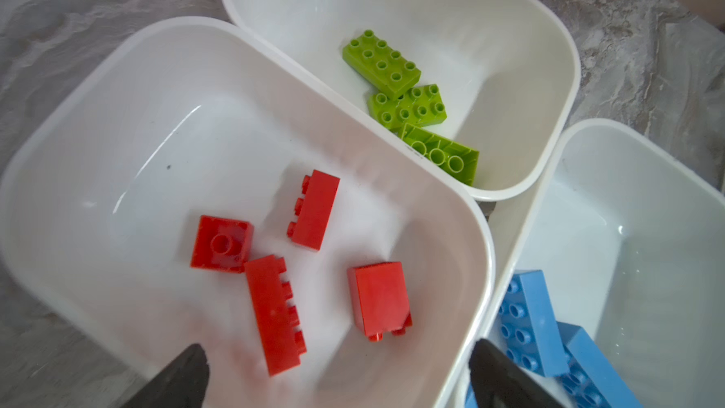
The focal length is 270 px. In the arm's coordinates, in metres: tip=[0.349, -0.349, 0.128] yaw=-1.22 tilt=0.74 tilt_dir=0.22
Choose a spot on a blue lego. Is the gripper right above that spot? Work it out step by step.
Blue lego: at (600, 394)
Going straight down, the gripper lands at: (317, 319)
Offset right in the picture ≈ 0.191 m
Offset up in the picture ≈ -0.046 m
Picture right, in the arm's axes = (cos(yaw), sin(yaw)) = (cos(-1.22), sin(-1.22)) = (0.344, -0.939)
Picture up, in the arm's axes = (-sin(yaw), cos(yaw)) = (0.939, 0.344)
Move = offset right · picture right + offset up · picture up = 0.191 · (0.344, -0.939) + (-0.046) · (0.939, 0.344) = (0.023, -0.195) m
Target = tip + move = (0.349, -0.349) + (0.023, -0.195) = (0.372, -0.544) m
Distance to move = √(0.023² + (-0.195)²) = 0.196 m
Lined up (within 0.02 m)? 0.196 ≥ 0.02, so no
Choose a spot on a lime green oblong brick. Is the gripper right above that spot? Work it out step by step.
Lime green oblong brick: at (377, 61)
Going straight down, the gripper lands at: (317, 319)
Offset right in the picture ≈ 0.048 m
Offset up in the picture ≈ 0.191 m
Picture right, in the arm's axes = (cos(yaw), sin(yaw)) = (cos(-1.22), sin(-1.22)) = (0.344, -0.939)
Picture up, in the arm's axes = (-sin(yaw), cos(yaw)) = (0.939, 0.344)
Move = offset right · picture right + offset up · picture up = 0.048 · (0.344, -0.939) + 0.191 · (0.939, 0.344) = (0.196, 0.021) m
Target = tip + move = (0.349, -0.349) + (0.196, 0.021) = (0.545, -0.328) m
Distance to move = √(0.196² + 0.021²) = 0.197 m
Lined up (within 0.02 m)? 0.197 ≥ 0.02, so no
